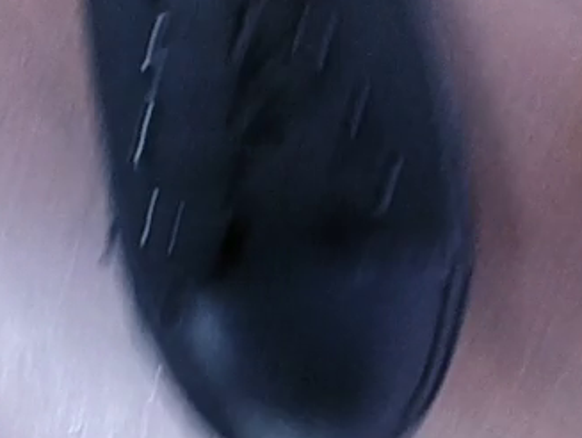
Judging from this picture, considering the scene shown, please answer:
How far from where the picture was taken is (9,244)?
0.17 m

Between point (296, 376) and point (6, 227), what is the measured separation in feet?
0.33

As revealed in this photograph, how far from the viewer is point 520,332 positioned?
16.6 cm

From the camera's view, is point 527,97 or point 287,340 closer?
point 287,340

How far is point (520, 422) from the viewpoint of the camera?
16.6cm

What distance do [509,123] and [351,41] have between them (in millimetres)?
55

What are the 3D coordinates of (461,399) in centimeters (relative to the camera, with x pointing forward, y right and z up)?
(16.6, 5.0, -5.3)

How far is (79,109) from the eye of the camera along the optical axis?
6.67 inches

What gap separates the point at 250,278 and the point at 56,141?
0.244 ft

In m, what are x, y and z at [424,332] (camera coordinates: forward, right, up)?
(0.137, 0.031, -0.026)

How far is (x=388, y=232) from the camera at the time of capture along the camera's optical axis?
142mm

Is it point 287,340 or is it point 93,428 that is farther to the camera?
point 93,428

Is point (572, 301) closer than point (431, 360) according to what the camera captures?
No

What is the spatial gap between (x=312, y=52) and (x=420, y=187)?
0.140 feet

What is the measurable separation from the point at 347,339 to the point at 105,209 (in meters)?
0.08

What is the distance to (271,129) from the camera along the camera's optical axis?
5.79 inches

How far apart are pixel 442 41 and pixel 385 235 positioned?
0.209 feet

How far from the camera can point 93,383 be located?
17.0 centimetres

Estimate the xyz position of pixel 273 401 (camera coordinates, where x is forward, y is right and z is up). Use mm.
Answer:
(140, -4, -43)

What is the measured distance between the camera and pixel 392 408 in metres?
0.14

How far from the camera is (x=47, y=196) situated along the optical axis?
6.69 inches
